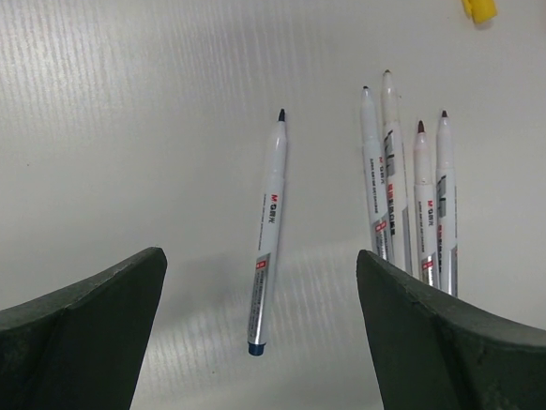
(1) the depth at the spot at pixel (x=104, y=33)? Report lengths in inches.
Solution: 7.0 inches.
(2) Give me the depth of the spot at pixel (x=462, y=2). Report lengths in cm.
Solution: 20.9 centimetres.
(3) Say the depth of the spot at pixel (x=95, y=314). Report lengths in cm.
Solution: 9.3 centimetres.
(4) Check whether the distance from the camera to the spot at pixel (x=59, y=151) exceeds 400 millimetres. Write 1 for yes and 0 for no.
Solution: 0
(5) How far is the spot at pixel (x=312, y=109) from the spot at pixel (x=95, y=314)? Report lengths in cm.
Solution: 14.9 centimetres.
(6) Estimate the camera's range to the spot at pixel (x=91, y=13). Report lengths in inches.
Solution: 7.0 inches.
